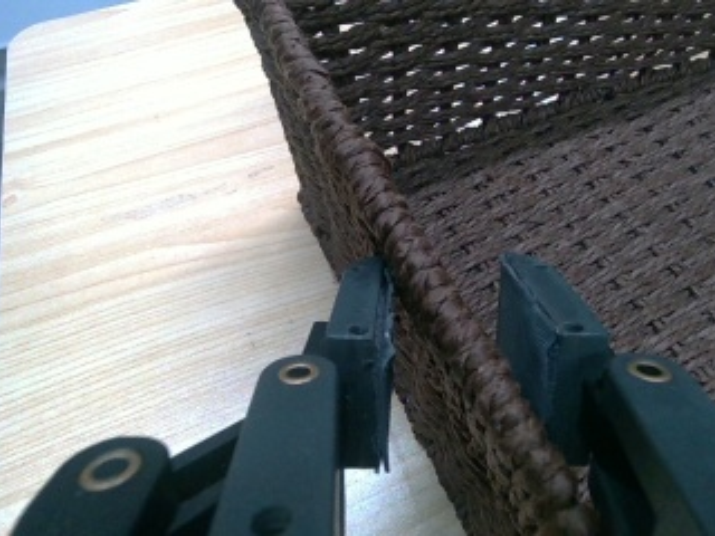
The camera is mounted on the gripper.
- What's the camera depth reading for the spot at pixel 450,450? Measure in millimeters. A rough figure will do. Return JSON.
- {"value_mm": 116}
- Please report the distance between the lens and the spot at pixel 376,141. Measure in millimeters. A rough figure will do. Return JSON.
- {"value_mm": 228}
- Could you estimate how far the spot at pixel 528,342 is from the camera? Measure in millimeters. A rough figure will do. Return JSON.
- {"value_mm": 83}
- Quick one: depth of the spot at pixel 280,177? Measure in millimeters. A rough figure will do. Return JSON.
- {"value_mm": 264}
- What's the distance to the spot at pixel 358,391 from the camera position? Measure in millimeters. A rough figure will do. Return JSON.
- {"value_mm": 76}
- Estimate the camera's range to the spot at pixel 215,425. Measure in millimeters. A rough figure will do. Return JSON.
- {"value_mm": 195}
